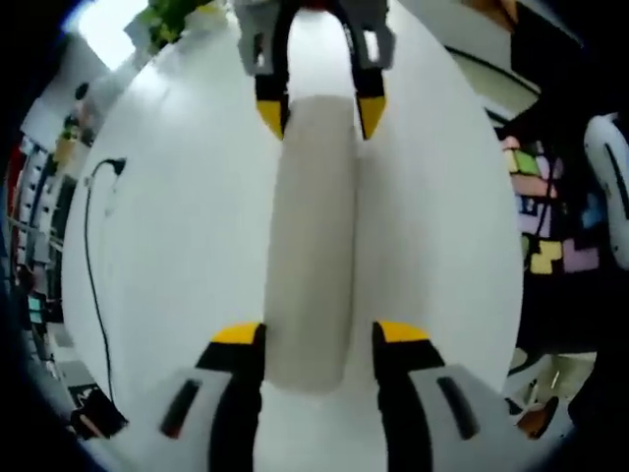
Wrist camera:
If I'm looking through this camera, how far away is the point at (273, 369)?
About 88 millimeters from the camera.
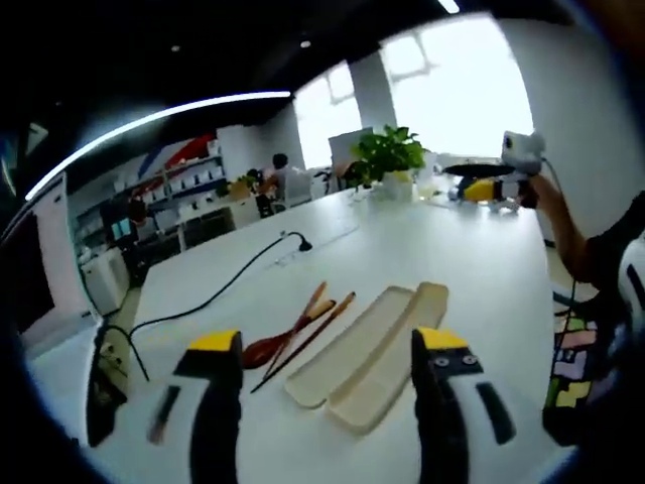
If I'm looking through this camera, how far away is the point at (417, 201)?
About 869 millimeters from the camera.
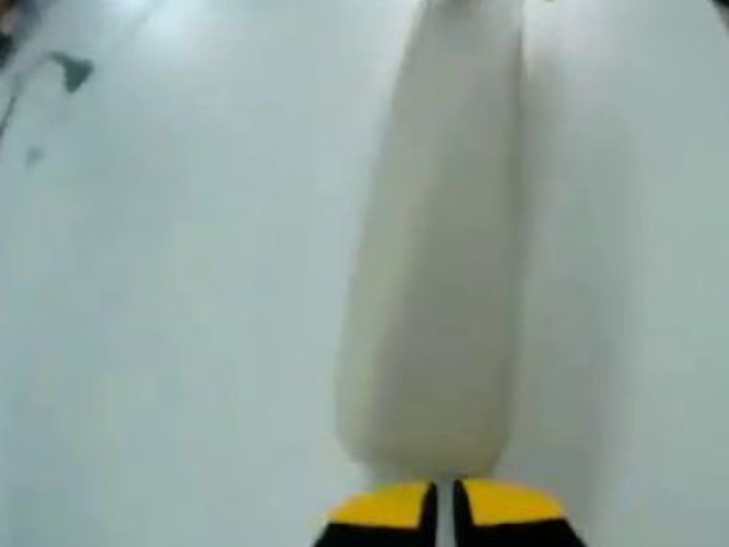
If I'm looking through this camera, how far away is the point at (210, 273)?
About 182 millimeters from the camera.
